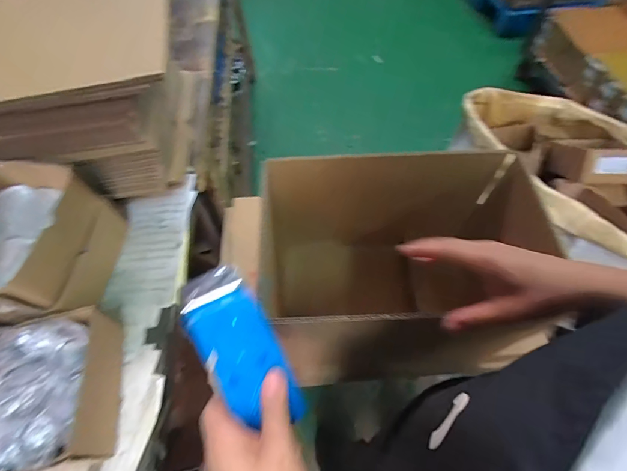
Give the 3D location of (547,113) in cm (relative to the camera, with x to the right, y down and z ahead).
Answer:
(71.8, -37.5, 104.7)

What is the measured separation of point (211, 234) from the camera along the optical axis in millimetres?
923

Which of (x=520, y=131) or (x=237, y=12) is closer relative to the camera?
(x=520, y=131)

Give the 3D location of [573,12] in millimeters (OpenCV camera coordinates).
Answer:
(1267, -1086, 1659)

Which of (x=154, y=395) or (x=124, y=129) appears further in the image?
(x=124, y=129)

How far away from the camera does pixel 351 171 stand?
0.581m

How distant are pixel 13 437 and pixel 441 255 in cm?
52.8

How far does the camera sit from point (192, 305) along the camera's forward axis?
0.304 m

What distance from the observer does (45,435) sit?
39.8 cm

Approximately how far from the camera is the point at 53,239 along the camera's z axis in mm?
478

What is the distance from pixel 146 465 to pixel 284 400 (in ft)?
1.067

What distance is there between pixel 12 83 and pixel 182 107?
0.449m

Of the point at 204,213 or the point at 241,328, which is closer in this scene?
the point at 241,328

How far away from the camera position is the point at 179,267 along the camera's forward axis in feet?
2.013

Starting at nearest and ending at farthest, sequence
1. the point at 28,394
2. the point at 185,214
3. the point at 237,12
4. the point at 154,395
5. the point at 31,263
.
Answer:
the point at 28,394 → the point at 31,263 → the point at 154,395 → the point at 185,214 → the point at 237,12

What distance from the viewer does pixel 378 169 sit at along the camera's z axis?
1.896ft

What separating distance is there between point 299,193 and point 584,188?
755 mm

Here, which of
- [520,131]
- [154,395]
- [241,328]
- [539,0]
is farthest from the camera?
[539,0]

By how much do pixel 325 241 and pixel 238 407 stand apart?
0.510m

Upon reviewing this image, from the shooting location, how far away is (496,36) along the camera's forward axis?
2.225 metres

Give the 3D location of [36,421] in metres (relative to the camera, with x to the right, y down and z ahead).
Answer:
(-0.330, 0.221, 0.406)

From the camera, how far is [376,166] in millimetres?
572

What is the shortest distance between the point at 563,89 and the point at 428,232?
169.5 centimetres
